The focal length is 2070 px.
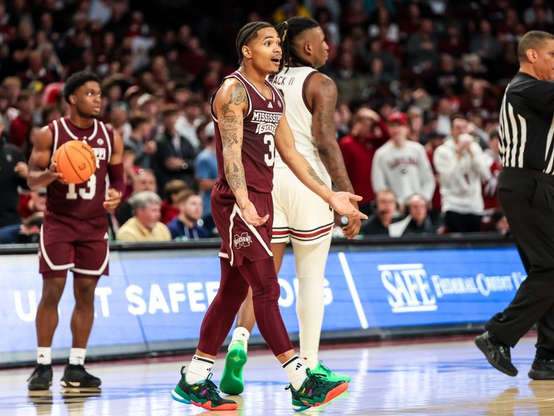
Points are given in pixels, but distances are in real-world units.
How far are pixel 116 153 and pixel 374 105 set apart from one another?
22.0 m

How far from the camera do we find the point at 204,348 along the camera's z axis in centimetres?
1231

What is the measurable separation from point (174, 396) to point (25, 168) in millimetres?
8341

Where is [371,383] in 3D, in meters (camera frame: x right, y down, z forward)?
(0.66, 1.22, 14.42)

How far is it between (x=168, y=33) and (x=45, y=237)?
2613 cm

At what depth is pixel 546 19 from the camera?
156 ft

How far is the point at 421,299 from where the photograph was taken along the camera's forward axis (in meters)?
21.9

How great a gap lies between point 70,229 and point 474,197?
13930 mm

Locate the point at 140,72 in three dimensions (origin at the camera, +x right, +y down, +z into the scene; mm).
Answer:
(-2494, -2487, 37909)

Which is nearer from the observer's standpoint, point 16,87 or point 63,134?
point 63,134

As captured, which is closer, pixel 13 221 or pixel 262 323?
pixel 262 323

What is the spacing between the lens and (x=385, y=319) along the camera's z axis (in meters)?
21.5

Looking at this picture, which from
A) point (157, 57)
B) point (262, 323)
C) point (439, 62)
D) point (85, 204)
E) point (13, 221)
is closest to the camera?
point (262, 323)

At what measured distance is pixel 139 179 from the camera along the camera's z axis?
80.5 ft

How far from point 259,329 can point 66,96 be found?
423cm

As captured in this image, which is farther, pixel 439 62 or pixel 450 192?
pixel 439 62

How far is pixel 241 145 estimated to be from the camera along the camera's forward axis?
40.2 ft

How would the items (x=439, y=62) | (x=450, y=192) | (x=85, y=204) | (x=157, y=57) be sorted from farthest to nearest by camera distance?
(x=439, y=62)
(x=157, y=57)
(x=450, y=192)
(x=85, y=204)

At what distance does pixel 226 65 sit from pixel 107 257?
2742 centimetres

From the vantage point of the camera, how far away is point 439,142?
107 feet

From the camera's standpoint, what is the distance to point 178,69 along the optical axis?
38.2 metres

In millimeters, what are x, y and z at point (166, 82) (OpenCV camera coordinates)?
(-1973, -2233, 36877)

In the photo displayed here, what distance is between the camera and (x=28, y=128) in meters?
27.7
